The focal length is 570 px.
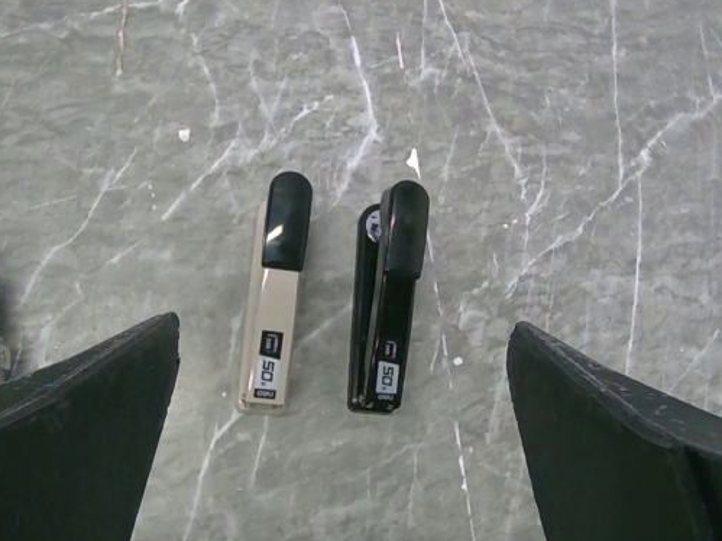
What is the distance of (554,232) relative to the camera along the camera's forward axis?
46.8 centimetres

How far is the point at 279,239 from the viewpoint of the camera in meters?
0.345

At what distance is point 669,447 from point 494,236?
0.390m

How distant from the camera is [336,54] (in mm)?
470

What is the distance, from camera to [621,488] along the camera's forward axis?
0.271ft

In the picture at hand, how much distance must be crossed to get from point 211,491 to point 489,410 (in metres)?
0.194

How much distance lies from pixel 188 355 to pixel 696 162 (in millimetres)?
492

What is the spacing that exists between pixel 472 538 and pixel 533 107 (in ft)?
1.178

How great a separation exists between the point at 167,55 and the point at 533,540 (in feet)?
1.438

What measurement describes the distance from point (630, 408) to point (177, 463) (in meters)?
0.312

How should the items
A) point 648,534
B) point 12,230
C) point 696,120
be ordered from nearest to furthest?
point 648,534
point 12,230
point 696,120

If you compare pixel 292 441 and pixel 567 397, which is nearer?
pixel 567 397

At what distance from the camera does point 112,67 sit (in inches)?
16.32

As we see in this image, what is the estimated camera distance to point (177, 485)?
1.111 ft

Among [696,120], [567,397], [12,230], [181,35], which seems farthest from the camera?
[696,120]

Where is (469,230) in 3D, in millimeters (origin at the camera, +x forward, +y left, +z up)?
(447, -86, 32)

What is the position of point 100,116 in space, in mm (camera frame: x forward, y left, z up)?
(400, 185, 110)

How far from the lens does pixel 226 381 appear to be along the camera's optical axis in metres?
0.365

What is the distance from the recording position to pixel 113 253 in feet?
1.222

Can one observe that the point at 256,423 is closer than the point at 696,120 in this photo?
Yes

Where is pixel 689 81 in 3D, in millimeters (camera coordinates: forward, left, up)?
(572, -338, 194)

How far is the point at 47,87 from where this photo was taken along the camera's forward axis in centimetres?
39.7

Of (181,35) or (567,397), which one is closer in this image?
(567,397)
